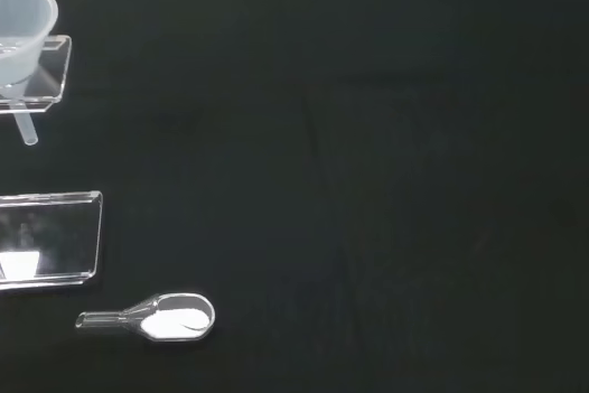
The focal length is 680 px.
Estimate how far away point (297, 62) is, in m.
0.80
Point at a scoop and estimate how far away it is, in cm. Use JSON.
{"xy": [179, 316], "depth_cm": 53.2}
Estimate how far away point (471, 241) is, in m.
0.60
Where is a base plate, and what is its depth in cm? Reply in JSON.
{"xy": [45, 233], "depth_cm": 60.3}
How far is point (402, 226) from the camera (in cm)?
61.5
